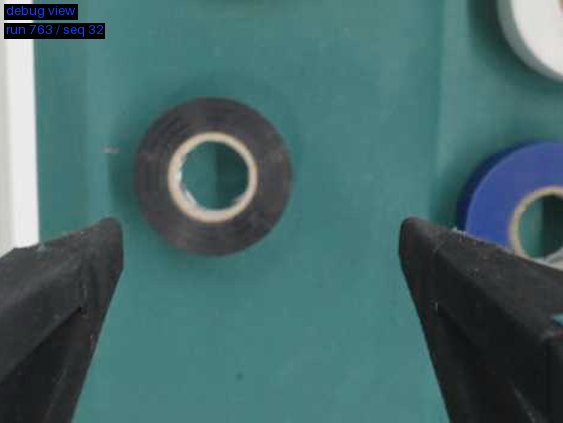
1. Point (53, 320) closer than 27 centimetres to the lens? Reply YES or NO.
YES
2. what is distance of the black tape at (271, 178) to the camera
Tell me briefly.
Depth: 32.2 centimetres.
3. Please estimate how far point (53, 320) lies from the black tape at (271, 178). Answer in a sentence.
I get 20.4 centimetres.
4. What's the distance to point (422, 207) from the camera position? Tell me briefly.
Maybe 34.5 centimetres.
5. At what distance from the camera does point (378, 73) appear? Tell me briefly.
33.7 centimetres.
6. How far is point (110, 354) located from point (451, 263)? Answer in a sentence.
That's roughly 24.3 centimetres.
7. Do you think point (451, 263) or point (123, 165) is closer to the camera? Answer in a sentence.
The nearer one is point (451, 263).
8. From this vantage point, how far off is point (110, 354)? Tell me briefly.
Looks like 34.5 centimetres.
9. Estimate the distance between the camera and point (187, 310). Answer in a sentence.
It's roughly 34.5 centimetres from the lens.
